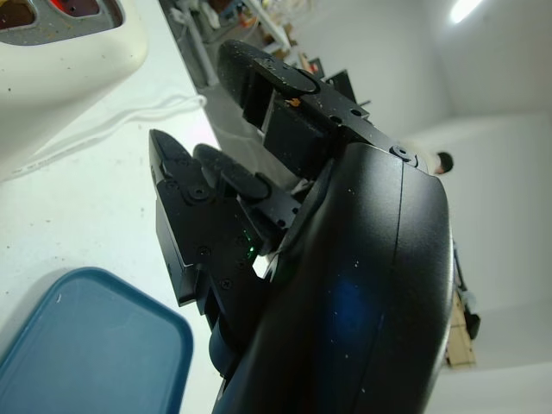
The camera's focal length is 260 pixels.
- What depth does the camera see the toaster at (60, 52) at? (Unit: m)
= 0.090
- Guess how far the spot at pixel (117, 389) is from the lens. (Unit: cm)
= 22.7
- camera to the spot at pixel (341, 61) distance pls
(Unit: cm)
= 382.1
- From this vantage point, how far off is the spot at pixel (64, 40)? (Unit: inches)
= 3.7
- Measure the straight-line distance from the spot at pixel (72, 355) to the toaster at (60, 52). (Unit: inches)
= 9.1
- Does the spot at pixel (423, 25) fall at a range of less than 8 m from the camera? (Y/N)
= Y
